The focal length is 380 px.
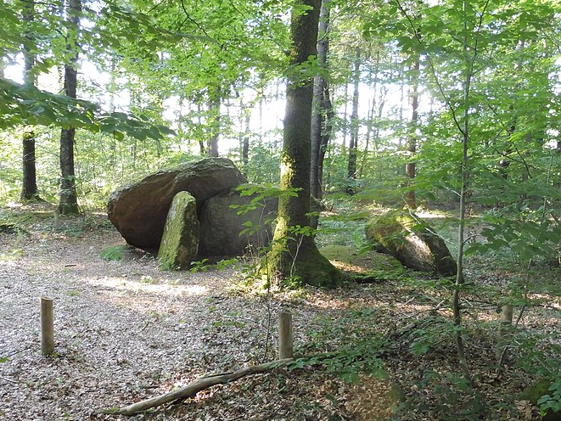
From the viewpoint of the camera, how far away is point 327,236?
36.4 ft

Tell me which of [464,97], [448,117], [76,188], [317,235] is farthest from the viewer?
[76,188]

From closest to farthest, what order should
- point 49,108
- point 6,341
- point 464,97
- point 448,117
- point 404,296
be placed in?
1. point 49,108
2. point 464,97
3. point 448,117
4. point 6,341
5. point 404,296

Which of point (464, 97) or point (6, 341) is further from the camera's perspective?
point (6, 341)

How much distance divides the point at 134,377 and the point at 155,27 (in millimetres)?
3783

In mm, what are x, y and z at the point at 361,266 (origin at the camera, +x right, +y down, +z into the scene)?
(1693, 1166, 8027)

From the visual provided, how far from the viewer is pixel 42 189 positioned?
59.0 ft

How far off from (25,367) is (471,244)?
5066 mm

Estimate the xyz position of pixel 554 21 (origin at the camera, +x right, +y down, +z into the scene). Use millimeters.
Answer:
(3675, -2529, 5359)

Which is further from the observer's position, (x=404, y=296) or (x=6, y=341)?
(x=404, y=296)

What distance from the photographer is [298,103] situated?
6870mm

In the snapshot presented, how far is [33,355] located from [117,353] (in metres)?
1.05

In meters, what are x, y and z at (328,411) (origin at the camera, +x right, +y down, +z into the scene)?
(0.43, 1.81, 3.42)

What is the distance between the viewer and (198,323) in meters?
5.67

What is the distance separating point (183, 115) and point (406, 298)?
15.6ft

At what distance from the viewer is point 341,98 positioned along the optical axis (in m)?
18.0

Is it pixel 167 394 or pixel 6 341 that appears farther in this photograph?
pixel 6 341

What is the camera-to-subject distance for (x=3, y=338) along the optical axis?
17.1 ft

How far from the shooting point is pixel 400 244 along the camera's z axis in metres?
8.19

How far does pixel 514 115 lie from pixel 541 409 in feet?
8.12

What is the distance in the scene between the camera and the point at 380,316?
17.5ft

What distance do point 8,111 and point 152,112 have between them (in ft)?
10.7

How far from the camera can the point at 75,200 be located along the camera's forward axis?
1367 centimetres
